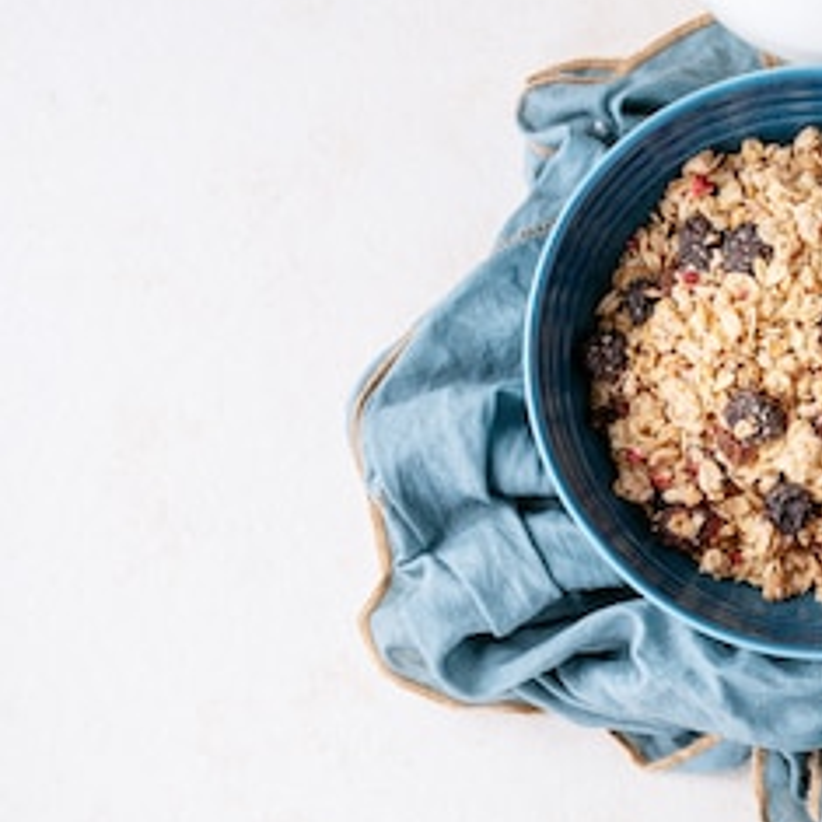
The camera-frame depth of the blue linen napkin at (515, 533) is 35.1 inches.
